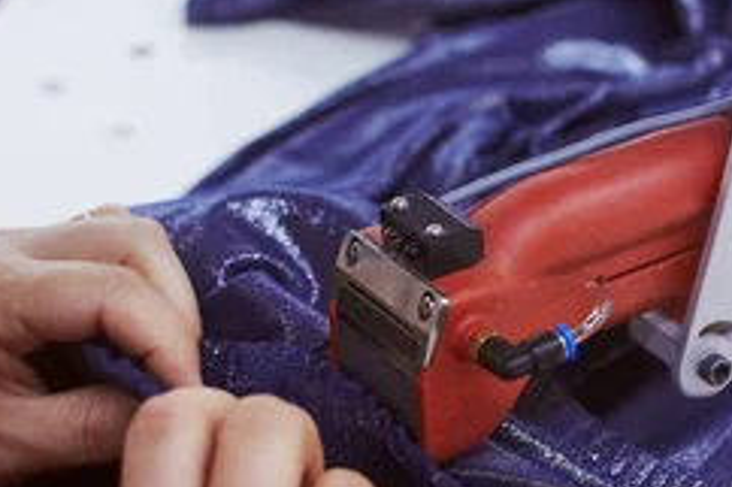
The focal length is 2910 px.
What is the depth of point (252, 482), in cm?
88.1
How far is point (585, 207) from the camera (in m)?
0.984
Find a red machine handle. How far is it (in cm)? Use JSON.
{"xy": [570, 264], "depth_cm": 98.7}
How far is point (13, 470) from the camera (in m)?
1.005
